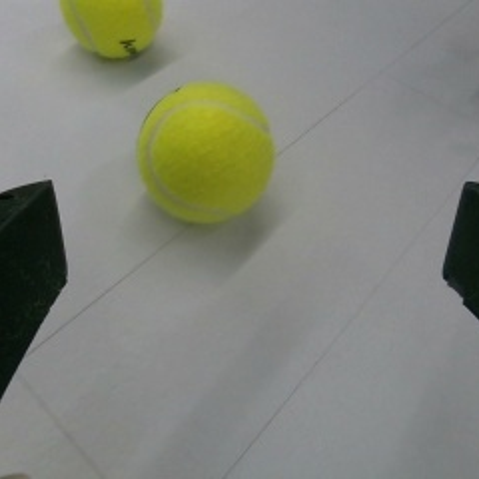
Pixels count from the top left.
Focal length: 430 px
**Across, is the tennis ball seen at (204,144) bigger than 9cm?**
No

